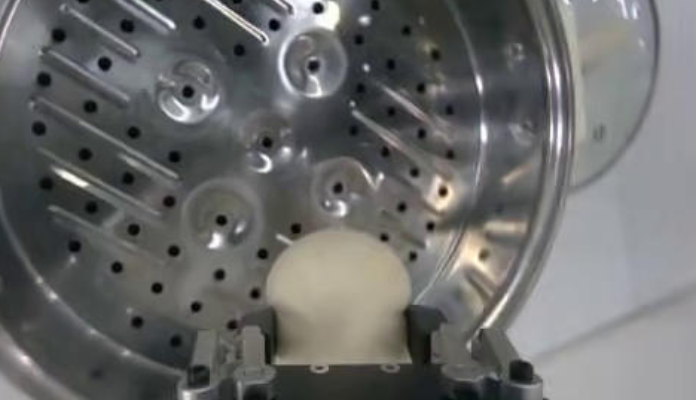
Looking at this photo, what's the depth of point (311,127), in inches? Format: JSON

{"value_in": 11.4}

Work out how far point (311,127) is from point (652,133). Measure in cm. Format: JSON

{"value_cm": 45.4}

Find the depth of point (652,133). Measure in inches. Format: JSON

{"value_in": 22.2}

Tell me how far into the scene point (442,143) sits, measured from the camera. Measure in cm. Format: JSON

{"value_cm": 31.8}

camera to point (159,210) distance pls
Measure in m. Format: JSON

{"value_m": 0.266}

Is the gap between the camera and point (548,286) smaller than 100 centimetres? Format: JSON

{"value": true}

